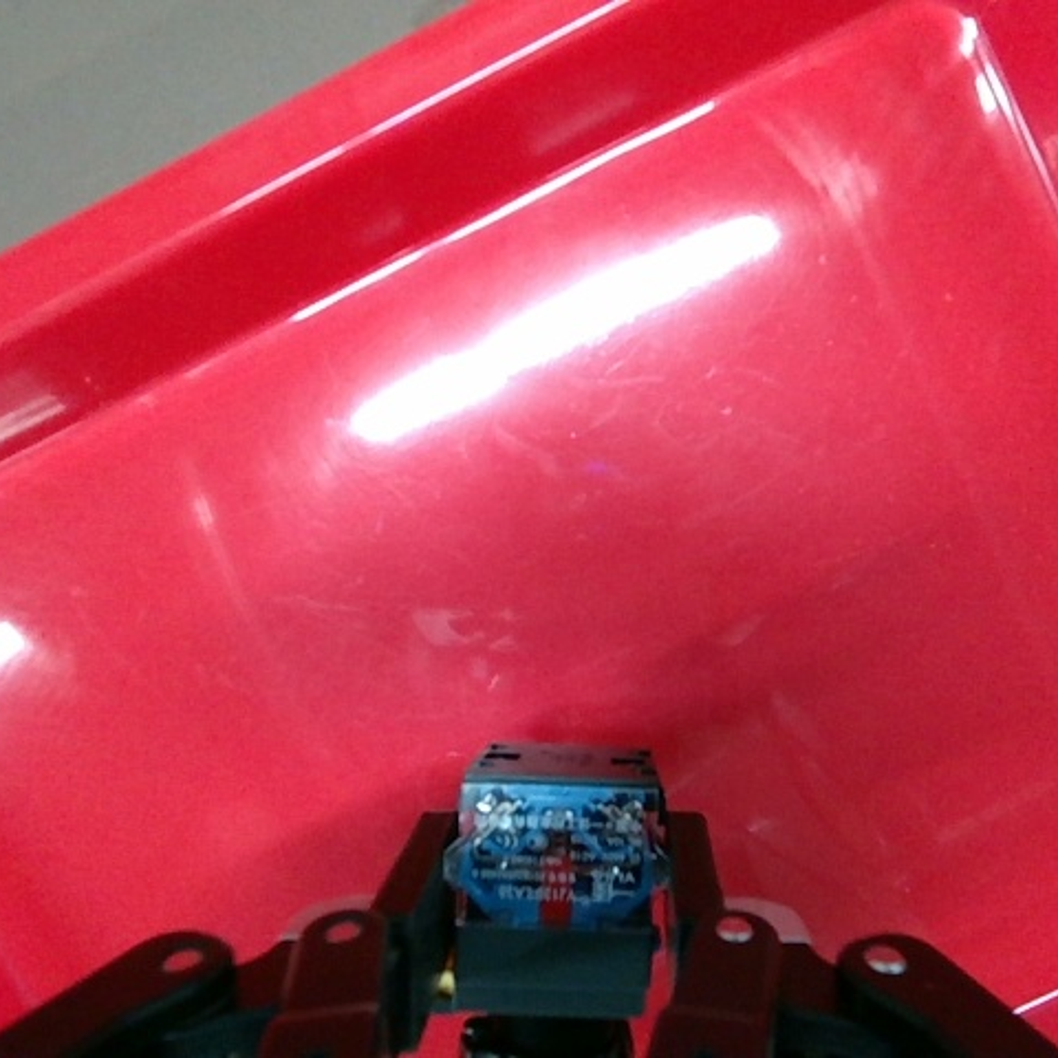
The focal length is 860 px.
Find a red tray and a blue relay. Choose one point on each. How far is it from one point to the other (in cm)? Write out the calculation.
Red tray: pixel (779, 395), depth ≈ 18.3 cm
Blue relay: pixel (558, 847), depth ≈ 13.6 cm
Gap in the image plane ≈ 9.1 cm
Depth gap = 18.3 - 13.6 = 4.7 cm
Distance = sqrt(gap in the image plane^2 + depth gap^2) = sqrt(9.1^2 + 4.7^2) = 10.2 cm
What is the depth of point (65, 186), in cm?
18.0
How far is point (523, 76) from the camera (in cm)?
15.5
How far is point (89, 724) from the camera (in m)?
0.19
